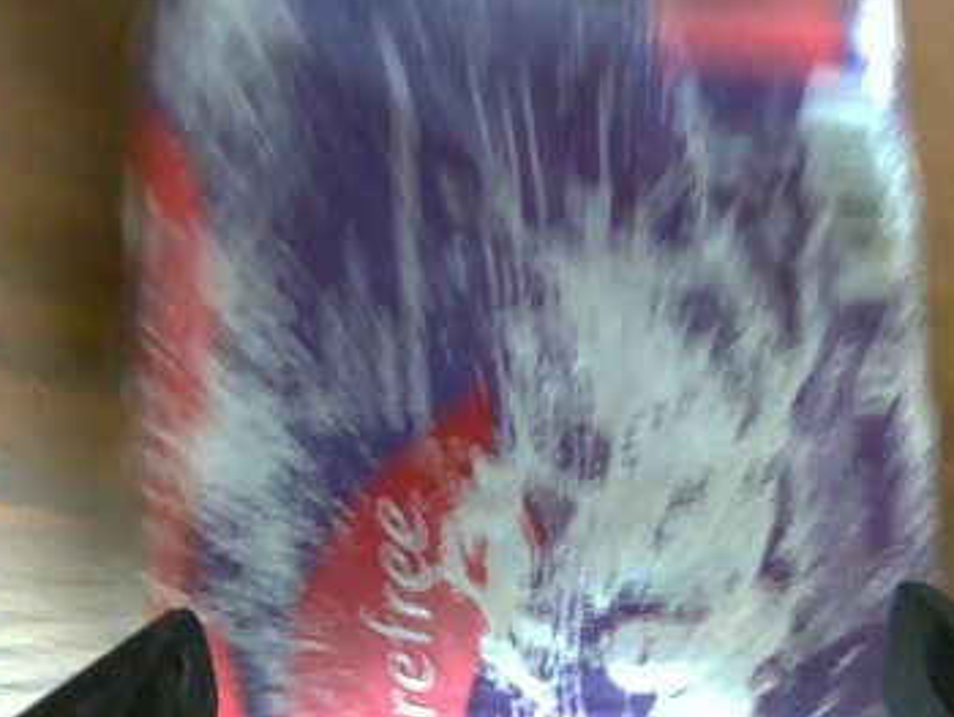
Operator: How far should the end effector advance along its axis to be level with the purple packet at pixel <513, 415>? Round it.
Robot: 2 cm
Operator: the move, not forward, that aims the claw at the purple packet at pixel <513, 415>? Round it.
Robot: 0 cm left, 2 cm up
